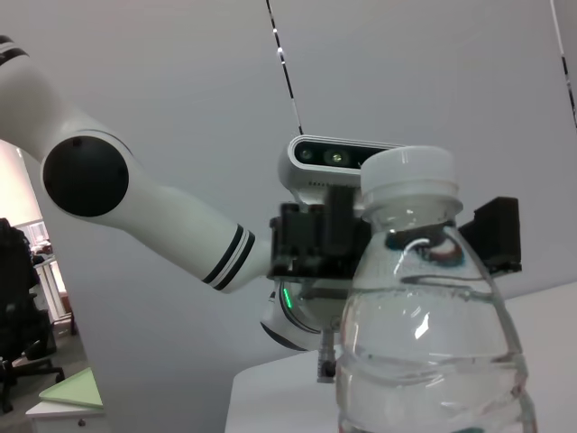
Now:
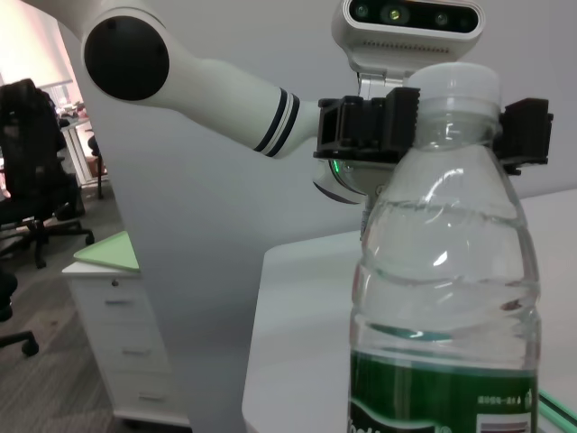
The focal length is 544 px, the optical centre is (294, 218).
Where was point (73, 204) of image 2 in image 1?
[44, 341]
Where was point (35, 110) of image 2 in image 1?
[8, 248]
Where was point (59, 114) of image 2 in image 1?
[34, 251]
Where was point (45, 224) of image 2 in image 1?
[14, 364]
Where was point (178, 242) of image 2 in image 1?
[143, 371]
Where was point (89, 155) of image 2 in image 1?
[63, 290]
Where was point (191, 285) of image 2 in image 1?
[157, 418]
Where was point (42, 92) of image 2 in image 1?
[17, 230]
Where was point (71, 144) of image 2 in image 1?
[45, 281]
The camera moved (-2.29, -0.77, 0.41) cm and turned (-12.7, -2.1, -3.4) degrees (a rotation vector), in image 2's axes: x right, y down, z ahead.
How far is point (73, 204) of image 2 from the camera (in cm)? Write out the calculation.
In image 1: (44, 341)
Lens distortion: small
Without the rotation = (44, 341) rotated by (12.7, 2.1, 3.4) degrees = (70, 204)
Shift in x = 70 - 73 = -3 px, too small to triangulate
Estimated depth: about 402.0 cm
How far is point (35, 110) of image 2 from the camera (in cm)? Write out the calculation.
In image 1: (8, 248)
Lens distortion: small
Without the rotation = (8, 248) rotated by (12.7, 2.1, 3.4) degrees = (31, 111)
Shift in x = 31 - 35 = -4 px, too small to triangulate
Estimated depth: about 350.1 cm
